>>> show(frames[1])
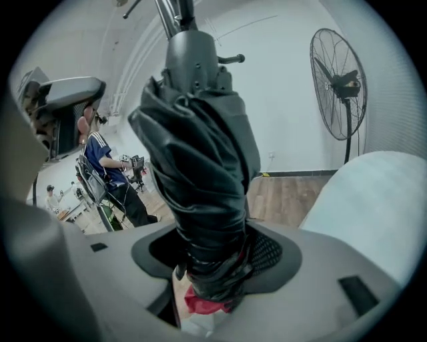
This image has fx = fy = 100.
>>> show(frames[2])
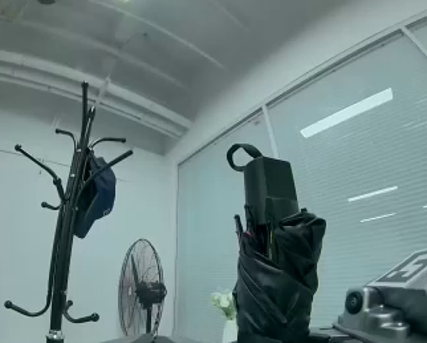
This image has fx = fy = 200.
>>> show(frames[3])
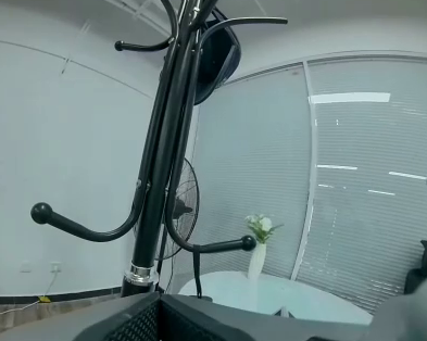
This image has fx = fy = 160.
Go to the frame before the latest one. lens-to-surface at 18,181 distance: 1.3 meters
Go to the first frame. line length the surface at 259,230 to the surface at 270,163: 1.5 meters
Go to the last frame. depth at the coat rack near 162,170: 0.2 meters
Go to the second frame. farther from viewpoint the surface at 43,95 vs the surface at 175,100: The surface at 175,100
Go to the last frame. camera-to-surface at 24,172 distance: 0.7 meters
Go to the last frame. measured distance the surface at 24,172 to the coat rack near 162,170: 1.4 meters
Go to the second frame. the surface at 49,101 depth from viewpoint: 1.8 meters
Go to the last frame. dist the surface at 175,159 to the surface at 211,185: 1.4 meters
